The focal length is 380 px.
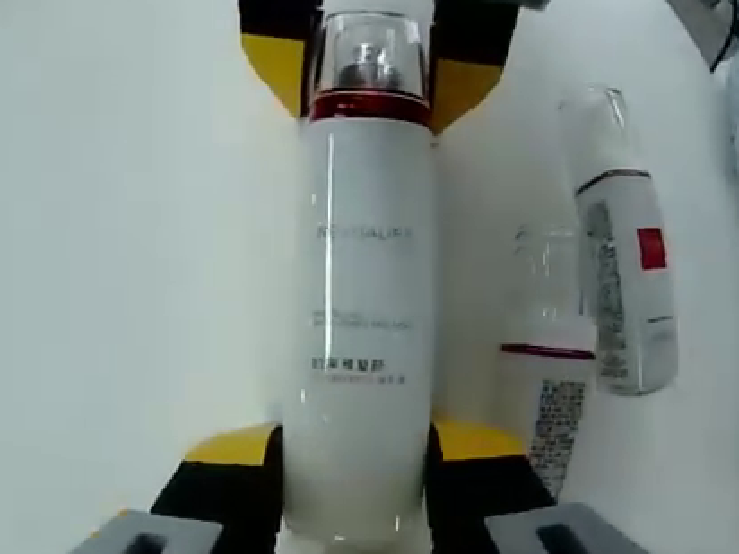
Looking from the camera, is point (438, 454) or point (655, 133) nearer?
point (438, 454)

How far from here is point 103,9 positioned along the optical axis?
0.491 ft

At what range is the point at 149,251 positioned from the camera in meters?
0.131

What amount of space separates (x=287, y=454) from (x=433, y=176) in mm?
89

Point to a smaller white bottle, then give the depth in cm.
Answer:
(549, 382), 10.5 cm

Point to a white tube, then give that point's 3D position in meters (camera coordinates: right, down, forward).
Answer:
[628, 273], at (0.093, 0.000, 0.113)

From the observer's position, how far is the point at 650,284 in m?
0.110

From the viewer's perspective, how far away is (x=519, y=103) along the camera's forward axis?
0.497 feet

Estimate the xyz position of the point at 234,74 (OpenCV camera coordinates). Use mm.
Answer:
(-60, -91, 145)

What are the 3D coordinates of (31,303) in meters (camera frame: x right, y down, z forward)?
(-0.155, 0.016, 0.123)

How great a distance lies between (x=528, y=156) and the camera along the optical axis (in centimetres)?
14.7

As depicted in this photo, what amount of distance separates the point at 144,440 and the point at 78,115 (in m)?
0.160

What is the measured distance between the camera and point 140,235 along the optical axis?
0.432 ft

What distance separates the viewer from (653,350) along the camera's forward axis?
0.108 meters

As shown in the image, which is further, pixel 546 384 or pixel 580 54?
pixel 580 54

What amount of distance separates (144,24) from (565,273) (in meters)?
0.237

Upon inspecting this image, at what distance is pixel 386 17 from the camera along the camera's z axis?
0.106 metres

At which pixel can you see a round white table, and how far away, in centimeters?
(78, 246), 12.9 centimeters

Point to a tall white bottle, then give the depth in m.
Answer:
(366, 320), 0.094 m

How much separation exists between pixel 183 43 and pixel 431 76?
0.427 ft

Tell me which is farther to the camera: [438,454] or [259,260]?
[259,260]
